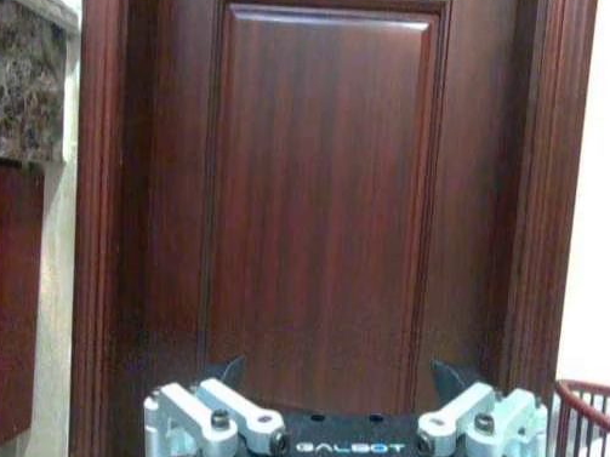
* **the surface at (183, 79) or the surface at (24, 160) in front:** surface at (24, 160)
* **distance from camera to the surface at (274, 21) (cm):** 75.3
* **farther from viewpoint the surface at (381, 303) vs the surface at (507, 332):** surface at (381, 303)
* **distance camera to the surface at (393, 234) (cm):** 73.0
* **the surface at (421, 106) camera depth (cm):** 71.3
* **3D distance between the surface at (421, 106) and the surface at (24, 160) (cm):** 68.5
